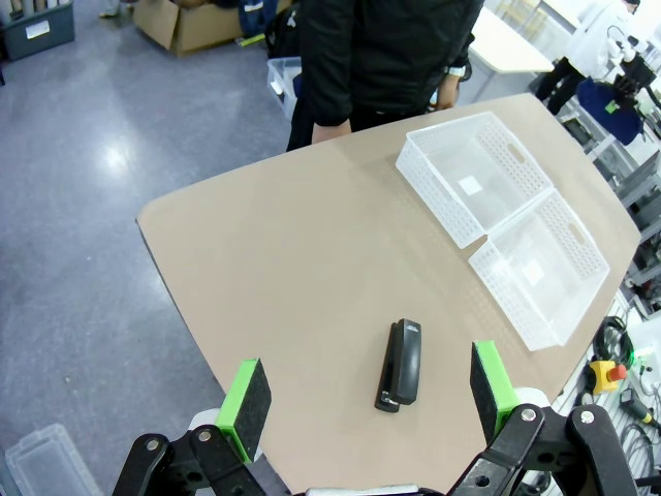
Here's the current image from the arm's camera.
Operator: Let me know the length of the stapler. (Unit: inches) No need to be exact.
Robot: 5 in
Operator: Looking at this photo, what's the depth of the stapler? (Unit: inches) No need to be exact.
Robot: 17 in
